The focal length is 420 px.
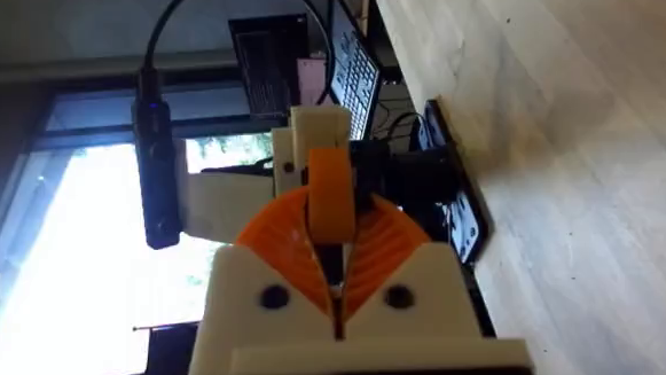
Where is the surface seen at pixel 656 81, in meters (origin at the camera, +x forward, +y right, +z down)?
(0.212, 0.163, -0.053)

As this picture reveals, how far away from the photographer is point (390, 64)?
1.196 m

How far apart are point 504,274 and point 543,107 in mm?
160

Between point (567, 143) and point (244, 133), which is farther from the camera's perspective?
point (244, 133)

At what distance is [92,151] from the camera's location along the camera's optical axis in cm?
292.6

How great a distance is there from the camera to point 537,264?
0.331 metres

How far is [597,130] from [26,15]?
314.8 centimetres

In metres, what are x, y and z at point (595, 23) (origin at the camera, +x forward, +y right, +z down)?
(0.251, 0.157, -0.098)

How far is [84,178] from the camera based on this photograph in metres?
2.850

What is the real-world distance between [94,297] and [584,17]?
2.917 metres

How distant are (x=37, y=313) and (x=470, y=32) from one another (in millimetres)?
2939

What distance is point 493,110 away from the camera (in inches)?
15.27

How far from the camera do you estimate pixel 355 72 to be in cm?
105.4

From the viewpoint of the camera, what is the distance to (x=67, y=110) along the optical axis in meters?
2.914

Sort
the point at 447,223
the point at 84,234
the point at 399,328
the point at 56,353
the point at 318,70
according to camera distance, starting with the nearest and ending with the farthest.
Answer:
the point at 399,328, the point at 447,223, the point at 318,70, the point at 56,353, the point at 84,234

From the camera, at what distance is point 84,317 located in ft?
8.220

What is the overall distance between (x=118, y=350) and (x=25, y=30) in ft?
6.697

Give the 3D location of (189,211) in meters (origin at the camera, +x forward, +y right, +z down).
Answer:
(0.352, -0.121, 0.020)

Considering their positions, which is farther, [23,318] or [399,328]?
[23,318]

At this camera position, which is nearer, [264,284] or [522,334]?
[264,284]

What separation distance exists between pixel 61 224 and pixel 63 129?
2.193 ft

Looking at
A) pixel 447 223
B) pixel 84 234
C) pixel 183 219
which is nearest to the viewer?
pixel 183 219

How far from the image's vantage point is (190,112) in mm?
3084
